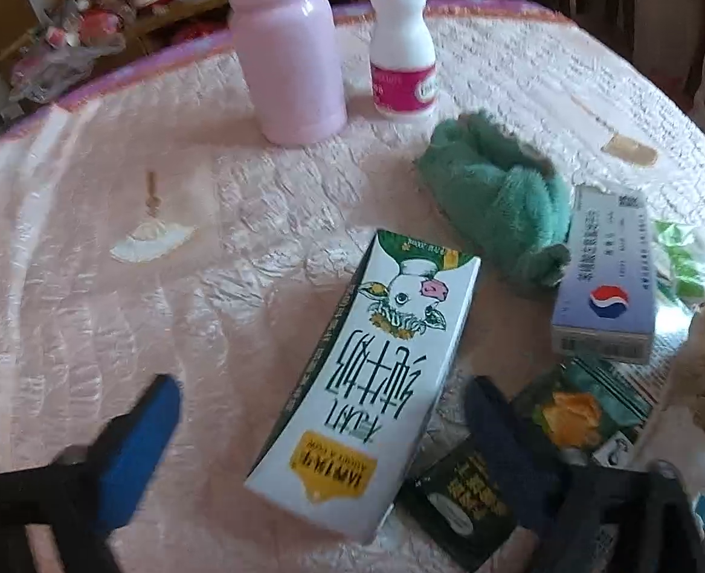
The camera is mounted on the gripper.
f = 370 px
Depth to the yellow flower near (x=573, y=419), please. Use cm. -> I'd say 10.2 cm.
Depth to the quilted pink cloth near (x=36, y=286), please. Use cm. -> I'd say 21.3 cm.
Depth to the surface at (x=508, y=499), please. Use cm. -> I'd say 8.0 cm.
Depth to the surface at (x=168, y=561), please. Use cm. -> I'd say 12.2 cm.
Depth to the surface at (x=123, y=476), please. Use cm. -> I'd say 6.7 cm.
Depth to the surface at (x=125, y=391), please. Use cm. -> I'd say 16.8 cm.
